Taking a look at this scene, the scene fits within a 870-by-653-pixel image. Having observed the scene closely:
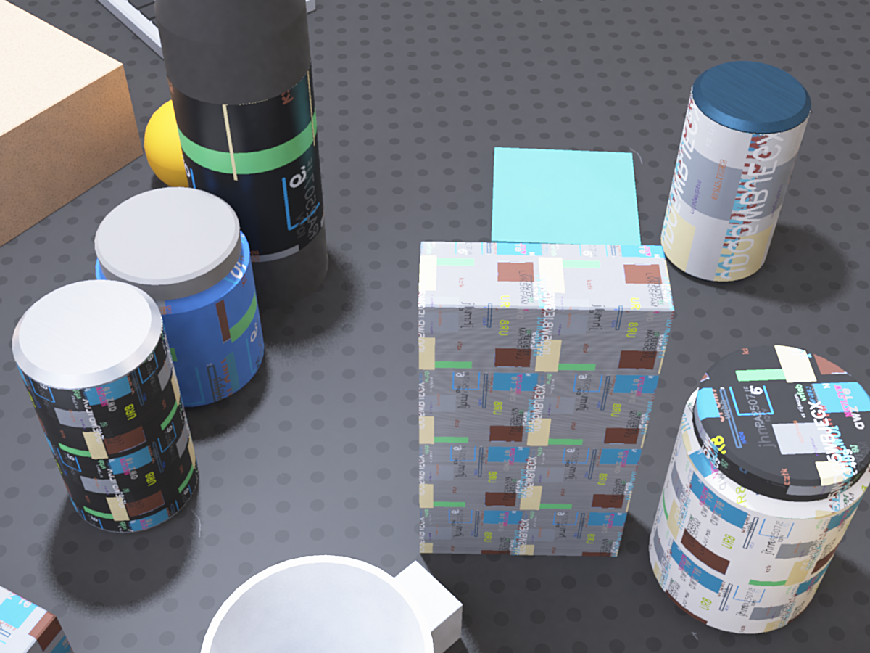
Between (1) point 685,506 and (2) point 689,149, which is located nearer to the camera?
(1) point 685,506

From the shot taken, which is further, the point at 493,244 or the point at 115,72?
the point at 115,72

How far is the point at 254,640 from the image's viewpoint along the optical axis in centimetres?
48.0

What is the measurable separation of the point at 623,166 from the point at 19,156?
390 millimetres

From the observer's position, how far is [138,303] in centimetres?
51.8

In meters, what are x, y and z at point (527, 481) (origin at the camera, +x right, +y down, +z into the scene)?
(0.043, 0.071, 0.523)

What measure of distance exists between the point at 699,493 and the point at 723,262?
0.774ft

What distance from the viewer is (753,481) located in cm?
46.0

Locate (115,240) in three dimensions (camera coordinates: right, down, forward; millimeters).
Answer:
(-163, -44, 578)

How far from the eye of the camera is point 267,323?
26.63 inches

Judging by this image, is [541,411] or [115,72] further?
[115,72]

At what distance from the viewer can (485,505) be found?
53.8 centimetres

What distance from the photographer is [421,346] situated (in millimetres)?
456

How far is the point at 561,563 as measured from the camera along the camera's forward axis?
0.57 metres

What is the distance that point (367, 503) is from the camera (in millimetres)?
590

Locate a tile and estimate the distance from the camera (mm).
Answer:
(564, 197), 748 mm

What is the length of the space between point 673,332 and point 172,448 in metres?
0.30

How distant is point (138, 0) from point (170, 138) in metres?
0.23
